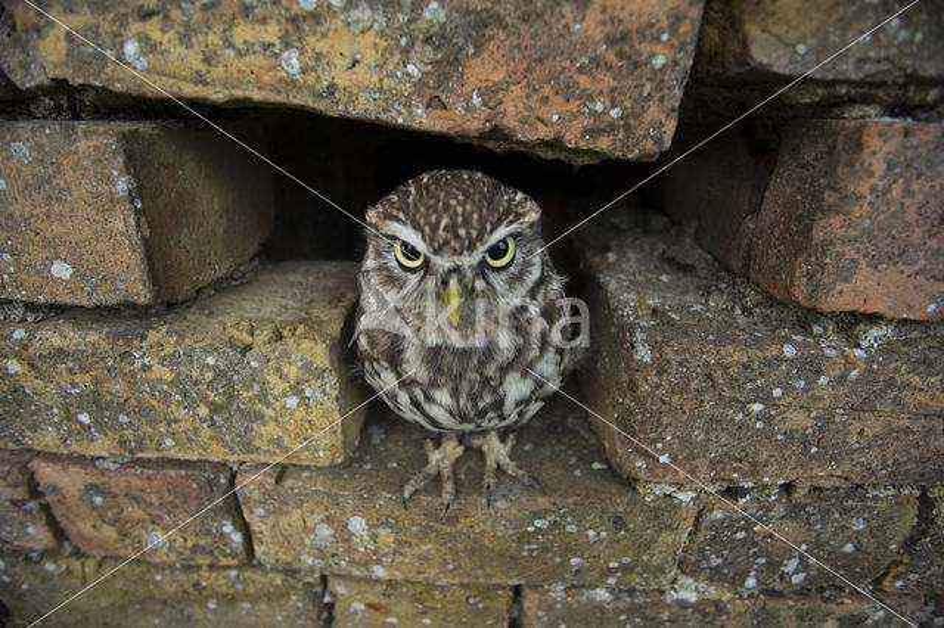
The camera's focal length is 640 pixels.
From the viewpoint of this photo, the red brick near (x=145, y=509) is 31.9 cm away.
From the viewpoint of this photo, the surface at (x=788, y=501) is 30.0 cm away.
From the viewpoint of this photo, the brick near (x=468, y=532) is 30.8 cm away.
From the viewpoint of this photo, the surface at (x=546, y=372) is 31.7 cm away.
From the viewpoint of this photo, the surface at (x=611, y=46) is 22.9 cm away.
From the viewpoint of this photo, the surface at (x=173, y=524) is 32.3 cm away.
